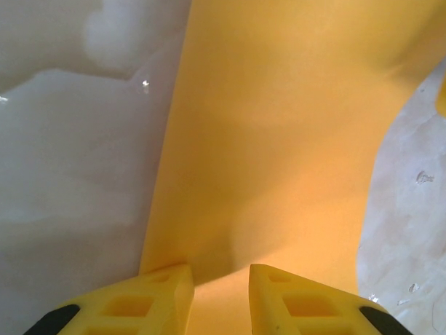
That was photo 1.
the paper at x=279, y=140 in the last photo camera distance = 3.6 inches
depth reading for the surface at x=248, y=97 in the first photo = 3.3 inches
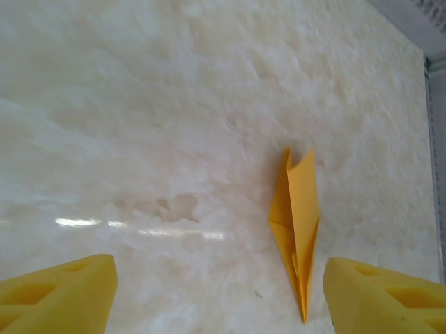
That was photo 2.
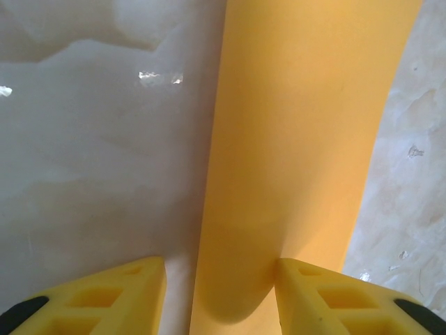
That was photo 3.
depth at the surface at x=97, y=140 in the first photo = 2.7 inches
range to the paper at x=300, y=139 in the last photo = 3.2 inches
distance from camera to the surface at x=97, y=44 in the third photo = 2.6 inches
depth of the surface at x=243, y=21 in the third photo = 2.7 inches
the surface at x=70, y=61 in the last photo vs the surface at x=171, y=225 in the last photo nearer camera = the surface at x=70, y=61 in the last photo
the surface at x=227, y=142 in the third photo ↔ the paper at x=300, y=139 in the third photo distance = 0.9 inches
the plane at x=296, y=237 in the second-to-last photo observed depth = 11.2 inches
